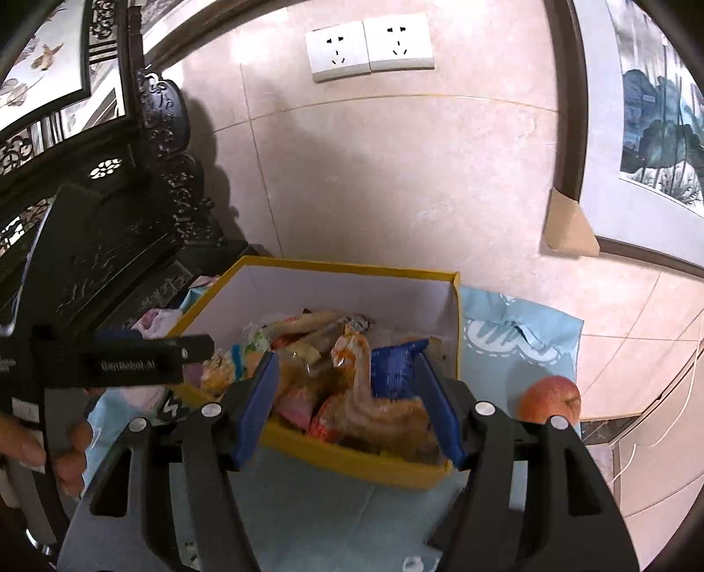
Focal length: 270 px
**Question:** Which is closer to the camera if you compare the surface at (535, 208) and the apple? Tell me briefly.
**Answer:** The apple is nearer the lens.

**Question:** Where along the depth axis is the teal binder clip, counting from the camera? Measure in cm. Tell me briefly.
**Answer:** I can't spot any teal binder clip.

**Question:** Which is closer: the surface at (481, 147), the surface at (469, 198)? Tell me briefly.
**Answer:** The surface at (481, 147).

**Question:** How far from the camera would you say the surface at (378, 281) is? Measure in cm. Tell me briefly.
**Answer:** Approximately 35.0 cm.

